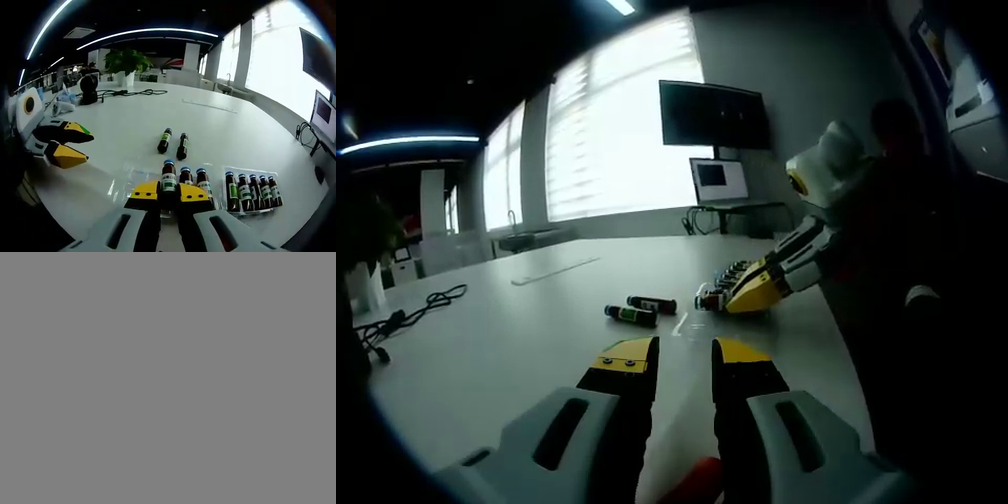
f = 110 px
depth of pixel (251, 60)
[A] 1469.1 cm
[B] 677.5 cm
[C] 312.4 cm
[D] 144.1 cm
=> [D] 144.1 cm
Please compare pixel (130, 51) and pixel (230, 137) and say which is nearer to the camera.
[A] pixel (230, 137)
[B] pixel (130, 51)
=> [A] pixel (230, 137)
Need depth of pixel (249, 70) from the camera.
[A] 89.5 cm
[B] 158.3 cm
=> [B] 158.3 cm
